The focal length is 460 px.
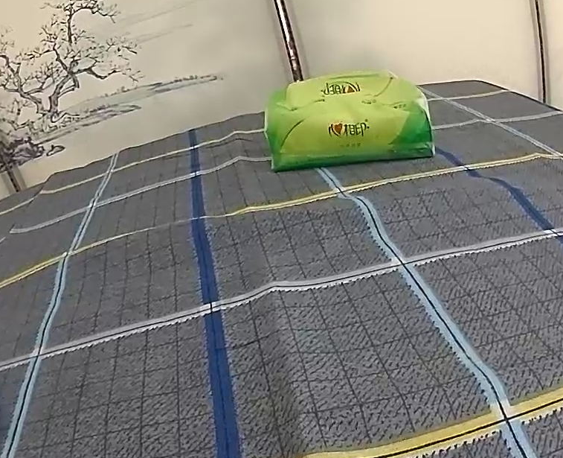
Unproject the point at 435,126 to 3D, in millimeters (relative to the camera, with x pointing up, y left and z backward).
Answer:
(108, -155, -439)

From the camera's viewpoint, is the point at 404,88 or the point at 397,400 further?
the point at 404,88

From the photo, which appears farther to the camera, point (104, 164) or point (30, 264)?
point (104, 164)

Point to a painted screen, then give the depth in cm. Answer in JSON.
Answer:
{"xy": [73, 23], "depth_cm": 60.6}

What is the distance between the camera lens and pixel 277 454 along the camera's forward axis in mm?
146

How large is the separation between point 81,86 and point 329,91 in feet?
1.48

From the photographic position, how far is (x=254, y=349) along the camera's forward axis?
0.20 meters

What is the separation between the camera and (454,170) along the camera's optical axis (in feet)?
1.11

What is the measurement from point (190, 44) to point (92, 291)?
50.5cm

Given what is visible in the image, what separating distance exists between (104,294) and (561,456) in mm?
257

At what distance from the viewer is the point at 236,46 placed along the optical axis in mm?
669

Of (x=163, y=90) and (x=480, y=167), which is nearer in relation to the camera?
(x=480, y=167)

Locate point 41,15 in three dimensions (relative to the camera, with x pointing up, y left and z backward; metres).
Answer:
(0.357, 0.348, -0.588)

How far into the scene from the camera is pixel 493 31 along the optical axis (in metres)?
0.72

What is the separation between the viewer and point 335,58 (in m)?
0.70

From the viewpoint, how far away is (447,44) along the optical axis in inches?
28.26

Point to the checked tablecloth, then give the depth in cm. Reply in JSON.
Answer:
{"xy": [370, 358], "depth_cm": 18.2}

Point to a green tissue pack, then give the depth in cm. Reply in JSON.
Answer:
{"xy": [348, 120], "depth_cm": 36.1}

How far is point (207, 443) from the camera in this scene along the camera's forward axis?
15.6cm

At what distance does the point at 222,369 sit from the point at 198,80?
582 mm
